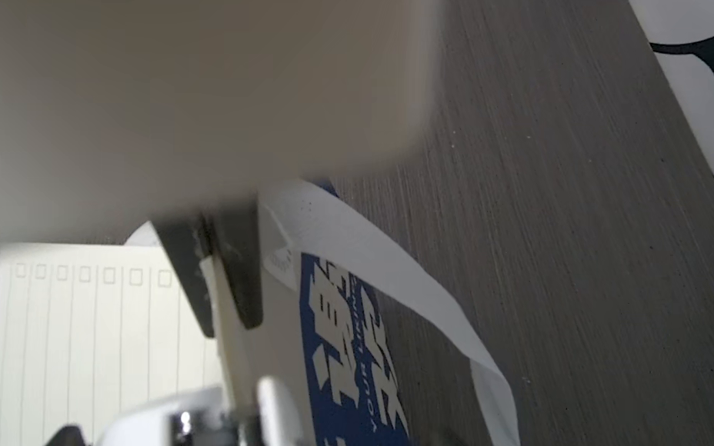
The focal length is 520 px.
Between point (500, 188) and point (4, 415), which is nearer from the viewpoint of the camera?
point (4, 415)

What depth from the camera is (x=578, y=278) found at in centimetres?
44.7

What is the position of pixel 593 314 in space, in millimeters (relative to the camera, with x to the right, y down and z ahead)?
(173, 60, 438)

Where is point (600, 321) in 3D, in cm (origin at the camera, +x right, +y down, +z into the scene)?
(17.7, 6.4, 43.6)

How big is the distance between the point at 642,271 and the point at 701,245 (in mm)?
60

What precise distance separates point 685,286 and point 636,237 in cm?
4.5

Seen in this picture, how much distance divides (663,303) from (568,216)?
86 millimetres

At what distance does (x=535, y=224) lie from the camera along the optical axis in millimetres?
459

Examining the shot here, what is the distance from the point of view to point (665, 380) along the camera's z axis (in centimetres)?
42.9

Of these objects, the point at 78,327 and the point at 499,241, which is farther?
the point at 499,241

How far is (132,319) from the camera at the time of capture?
156 millimetres

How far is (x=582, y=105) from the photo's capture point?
0.517 metres

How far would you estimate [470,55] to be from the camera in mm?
518

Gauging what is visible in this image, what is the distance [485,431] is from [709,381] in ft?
0.566

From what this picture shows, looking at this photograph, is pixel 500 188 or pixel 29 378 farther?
pixel 500 188

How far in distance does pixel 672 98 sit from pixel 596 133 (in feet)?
0.306

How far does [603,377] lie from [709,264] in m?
0.138

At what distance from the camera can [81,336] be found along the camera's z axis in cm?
15.8

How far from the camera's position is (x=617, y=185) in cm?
48.7

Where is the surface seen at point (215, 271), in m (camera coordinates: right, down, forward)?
(-0.031, 0.010, 0.111)

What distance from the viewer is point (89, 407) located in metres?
0.159
